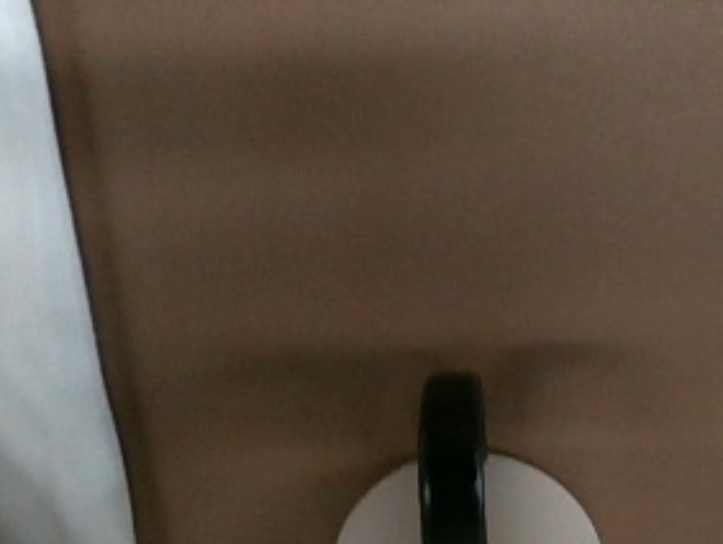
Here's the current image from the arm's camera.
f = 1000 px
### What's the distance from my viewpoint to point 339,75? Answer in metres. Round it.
0.30

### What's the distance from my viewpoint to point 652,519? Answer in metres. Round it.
0.32

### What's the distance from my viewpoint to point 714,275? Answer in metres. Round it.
0.30

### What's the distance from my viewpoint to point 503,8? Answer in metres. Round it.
0.29

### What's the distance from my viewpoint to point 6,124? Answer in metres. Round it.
0.31

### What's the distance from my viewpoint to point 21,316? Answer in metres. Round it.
0.32

